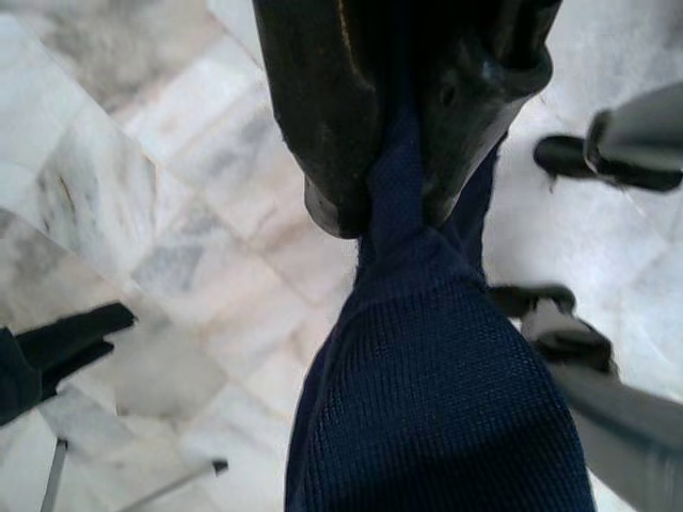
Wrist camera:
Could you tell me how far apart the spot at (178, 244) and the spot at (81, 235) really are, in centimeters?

23.7cm

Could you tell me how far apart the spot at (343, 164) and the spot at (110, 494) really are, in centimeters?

129.1cm

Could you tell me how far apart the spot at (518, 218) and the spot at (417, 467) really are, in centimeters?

73.8cm

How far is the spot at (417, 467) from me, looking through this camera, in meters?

About 0.072m.

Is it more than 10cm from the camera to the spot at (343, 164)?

nope

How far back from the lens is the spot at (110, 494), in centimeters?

The camera is 105.5cm from the spot at (110, 494).

